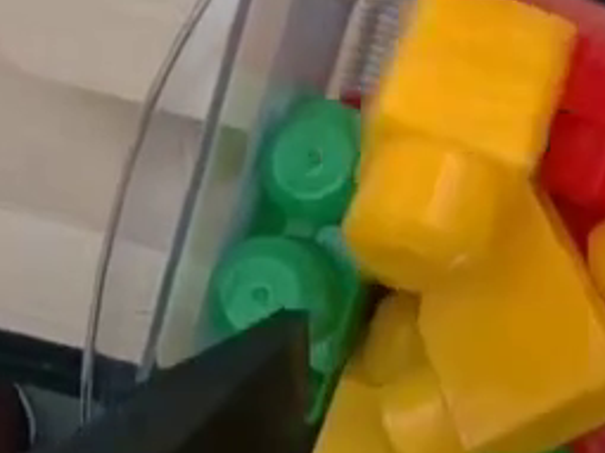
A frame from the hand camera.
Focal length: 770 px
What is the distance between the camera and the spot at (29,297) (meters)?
The spot at (29,297) sits 0.284m from the camera.
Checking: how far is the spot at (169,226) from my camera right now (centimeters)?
The spot at (169,226) has a depth from the camera of 26.4cm.
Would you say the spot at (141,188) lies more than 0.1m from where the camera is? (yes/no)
yes
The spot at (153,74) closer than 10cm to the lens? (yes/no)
no
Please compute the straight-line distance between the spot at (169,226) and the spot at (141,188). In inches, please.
The actual distance between the spot at (169,226) and the spot at (141,188) is close to 0.6in.
